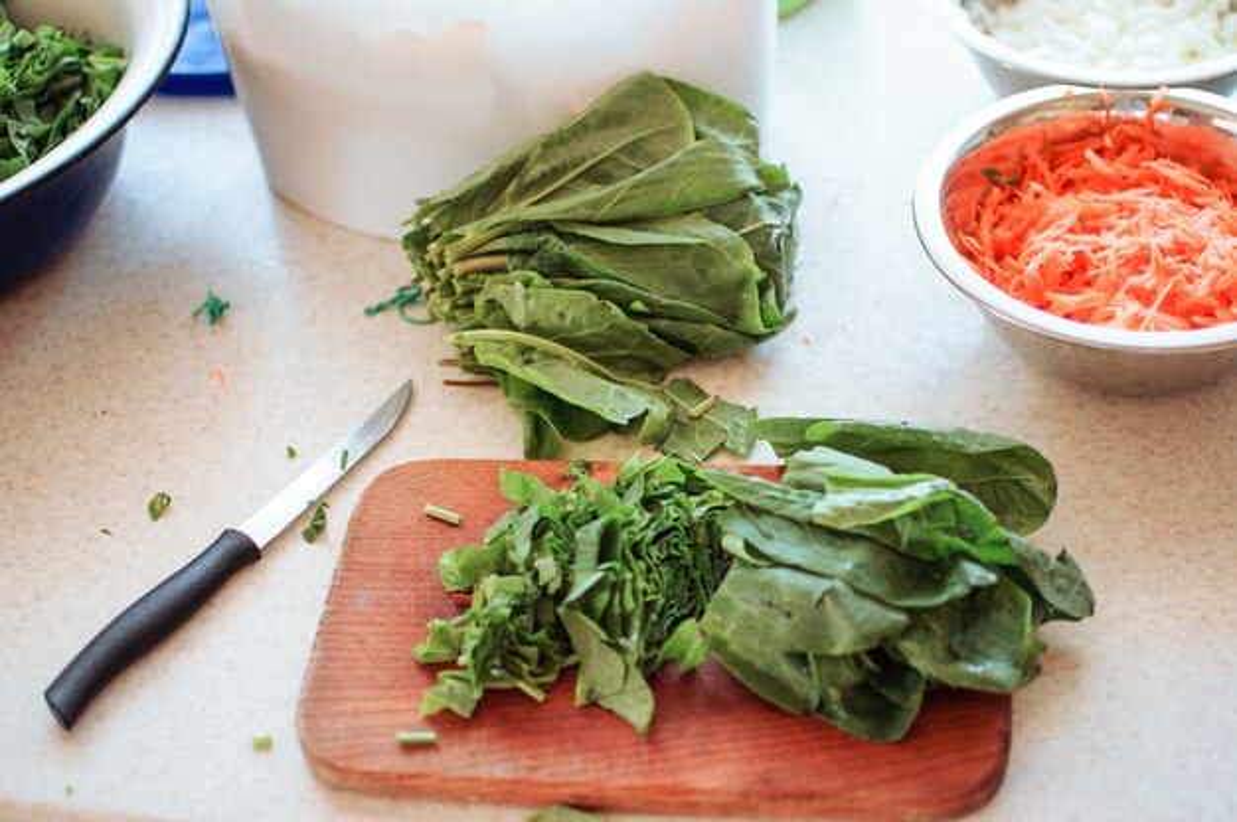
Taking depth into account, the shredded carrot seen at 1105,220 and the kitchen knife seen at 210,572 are 35.9 cm apart.
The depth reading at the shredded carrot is 82.3 cm.
